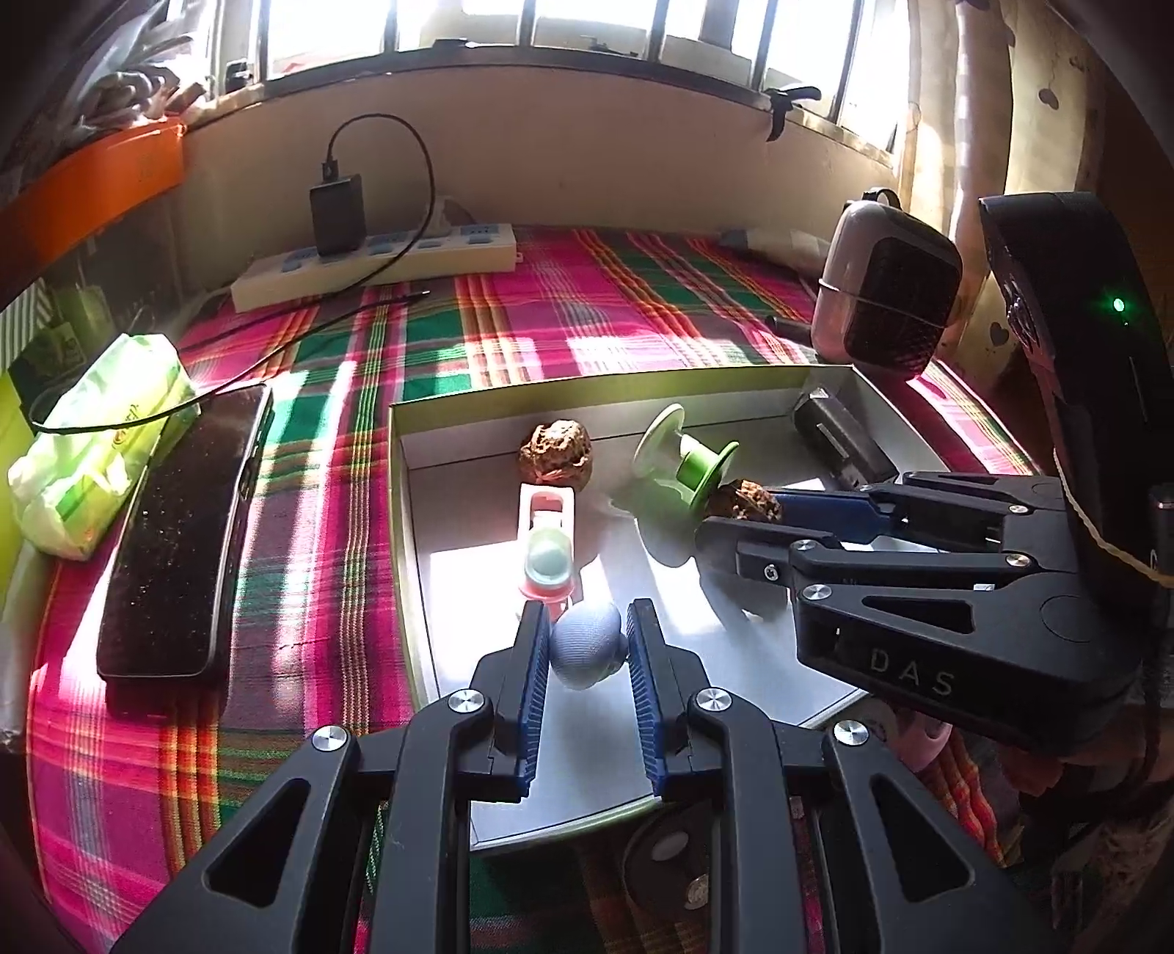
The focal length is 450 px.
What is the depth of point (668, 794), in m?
0.065
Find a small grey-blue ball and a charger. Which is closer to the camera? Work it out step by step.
Small grey-blue ball: at (587, 645), depth ≈ 10.9 cm
Charger: at (337, 216), depth ≈ 27.8 cm
Compare the depths: 10.9 < 27.8
Closer to the camera: small grey-blue ball
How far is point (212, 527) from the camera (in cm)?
13.8
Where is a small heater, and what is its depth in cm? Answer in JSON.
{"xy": [884, 290], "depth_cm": 23.9}
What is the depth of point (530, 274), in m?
0.338
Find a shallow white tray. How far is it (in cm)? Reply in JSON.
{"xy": [491, 599], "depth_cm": 14.7}
